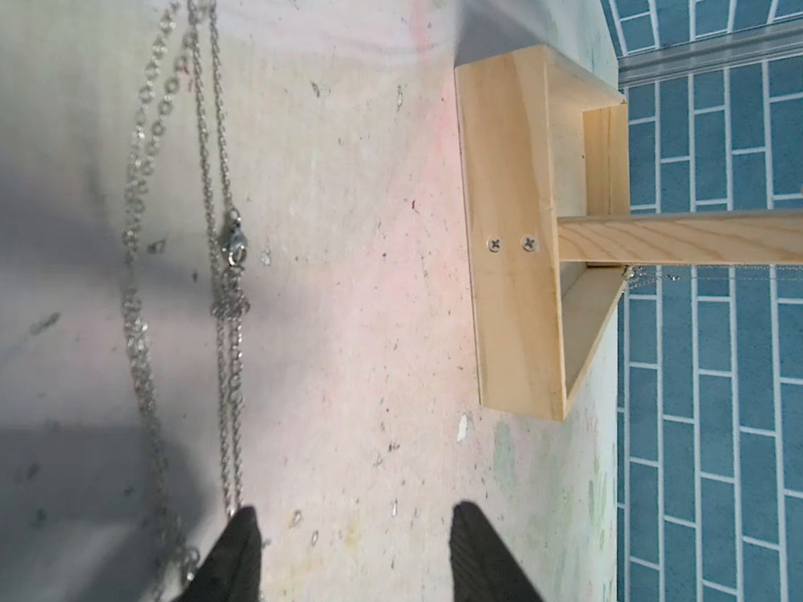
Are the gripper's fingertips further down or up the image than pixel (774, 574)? up
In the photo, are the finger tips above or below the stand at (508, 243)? below
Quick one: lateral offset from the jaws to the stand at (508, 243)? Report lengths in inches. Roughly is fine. right 3
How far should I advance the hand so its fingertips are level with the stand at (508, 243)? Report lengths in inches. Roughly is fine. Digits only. 5
